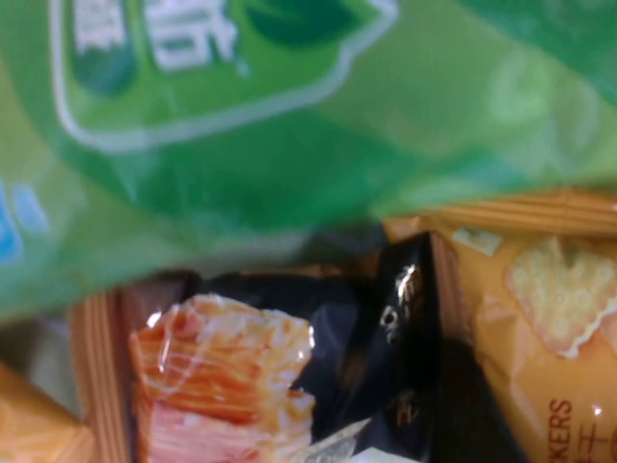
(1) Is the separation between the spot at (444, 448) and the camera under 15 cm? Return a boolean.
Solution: true
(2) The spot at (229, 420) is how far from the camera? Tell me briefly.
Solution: Estimated at 10 cm.
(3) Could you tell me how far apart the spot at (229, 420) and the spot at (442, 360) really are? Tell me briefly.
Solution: Somewhere around 4 cm.
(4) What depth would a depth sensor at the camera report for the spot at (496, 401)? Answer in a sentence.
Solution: I'd estimate 9 cm.
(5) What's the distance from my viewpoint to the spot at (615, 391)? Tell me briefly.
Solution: About 9 cm from the camera.
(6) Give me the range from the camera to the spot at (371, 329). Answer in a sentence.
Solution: I'd say 10 cm.
